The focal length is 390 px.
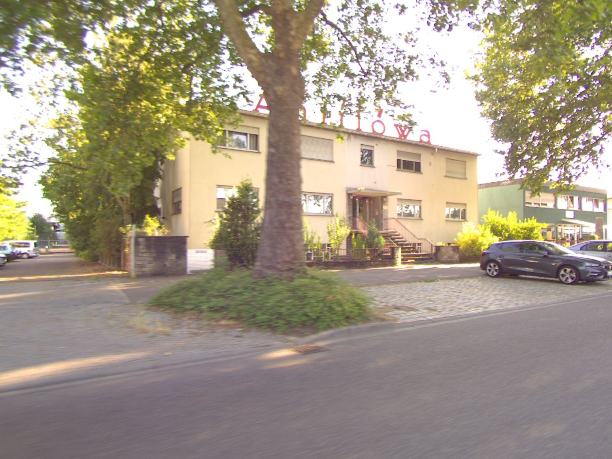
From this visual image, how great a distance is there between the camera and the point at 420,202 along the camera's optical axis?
2825 centimetres

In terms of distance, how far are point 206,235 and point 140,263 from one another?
21.0 feet

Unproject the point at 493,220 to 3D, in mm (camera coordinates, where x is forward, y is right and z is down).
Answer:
(27583, 13188, -604)

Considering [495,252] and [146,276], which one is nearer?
[146,276]

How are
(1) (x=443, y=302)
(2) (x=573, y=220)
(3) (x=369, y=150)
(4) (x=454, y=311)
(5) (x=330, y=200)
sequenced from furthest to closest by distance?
1. (2) (x=573, y=220)
2. (3) (x=369, y=150)
3. (5) (x=330, y=200)
4. (1) (x=443, y=302)
5. (4) (x=454, y=311)

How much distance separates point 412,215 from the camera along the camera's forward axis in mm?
27875

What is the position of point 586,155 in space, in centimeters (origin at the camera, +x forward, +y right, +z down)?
(2235, 1589, -400)

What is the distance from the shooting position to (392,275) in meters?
15.0

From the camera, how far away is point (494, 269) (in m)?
15.4

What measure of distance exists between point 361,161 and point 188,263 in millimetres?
17267

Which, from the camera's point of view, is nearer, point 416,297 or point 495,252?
point 416,297

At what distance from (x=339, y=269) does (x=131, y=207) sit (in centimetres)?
1153

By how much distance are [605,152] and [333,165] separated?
1883 centimetres

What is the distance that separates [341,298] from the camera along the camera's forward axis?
7.14m

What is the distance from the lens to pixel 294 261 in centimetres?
800

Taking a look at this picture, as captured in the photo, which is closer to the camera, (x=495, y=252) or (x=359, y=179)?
(x=495, y=252)

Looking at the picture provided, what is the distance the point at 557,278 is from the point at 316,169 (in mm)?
13810

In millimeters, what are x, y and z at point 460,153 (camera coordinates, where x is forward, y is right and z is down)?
(30700, 12059, -5677)

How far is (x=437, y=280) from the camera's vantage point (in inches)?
549

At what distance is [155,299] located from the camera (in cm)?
876

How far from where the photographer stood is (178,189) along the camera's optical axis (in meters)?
21.0

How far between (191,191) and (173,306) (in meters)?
12.2

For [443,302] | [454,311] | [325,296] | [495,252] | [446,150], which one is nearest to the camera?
[325,296]
